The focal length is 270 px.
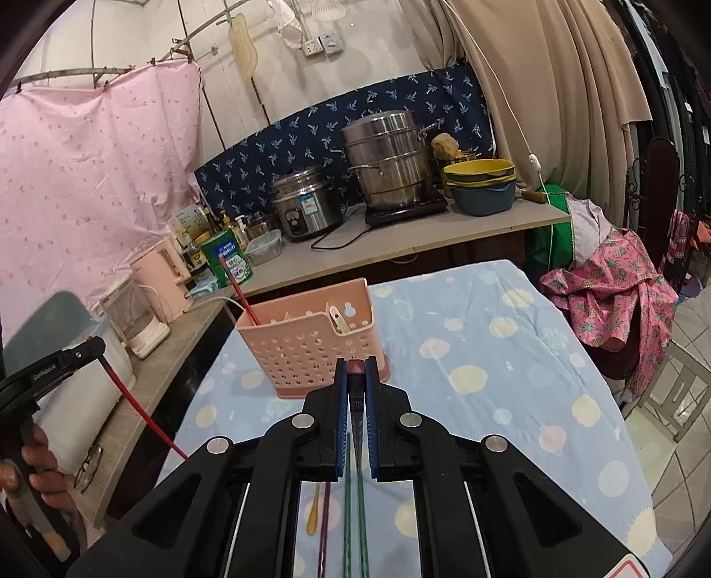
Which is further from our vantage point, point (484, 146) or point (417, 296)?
point (484, 146)

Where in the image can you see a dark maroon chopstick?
[356,400]

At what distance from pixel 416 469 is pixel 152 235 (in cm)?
124.7

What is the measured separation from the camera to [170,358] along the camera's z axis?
552 mm

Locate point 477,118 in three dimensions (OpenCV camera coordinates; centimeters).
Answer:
(49.1, -73.6, 86.7)

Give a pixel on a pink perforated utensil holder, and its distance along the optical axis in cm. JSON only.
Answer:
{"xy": [307, 351], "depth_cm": 36.3}

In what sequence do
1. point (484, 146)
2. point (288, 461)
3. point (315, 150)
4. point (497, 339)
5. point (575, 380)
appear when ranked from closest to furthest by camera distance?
1. point (288, 461)
2. point (575, 380)
3. point (497, 339)
4. point (484, 146)
5. point (315, 150)

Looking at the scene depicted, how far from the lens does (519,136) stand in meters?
0.83

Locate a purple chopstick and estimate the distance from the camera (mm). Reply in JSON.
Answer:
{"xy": [325, 525], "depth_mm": 228}

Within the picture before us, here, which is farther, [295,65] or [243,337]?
[295,65]

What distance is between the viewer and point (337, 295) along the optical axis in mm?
385

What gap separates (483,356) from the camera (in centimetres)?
37.0

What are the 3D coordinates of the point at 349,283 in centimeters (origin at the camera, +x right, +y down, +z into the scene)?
(-1.1, -2.1, 37.6)

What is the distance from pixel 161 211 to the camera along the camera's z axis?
98.6 cm

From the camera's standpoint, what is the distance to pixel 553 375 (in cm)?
29.4

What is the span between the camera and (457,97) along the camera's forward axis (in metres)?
0.85

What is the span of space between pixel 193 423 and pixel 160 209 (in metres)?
1.04

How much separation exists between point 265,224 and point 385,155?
651 millimetres

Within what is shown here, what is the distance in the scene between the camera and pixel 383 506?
237 millimetres

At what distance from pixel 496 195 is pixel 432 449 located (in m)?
0.81
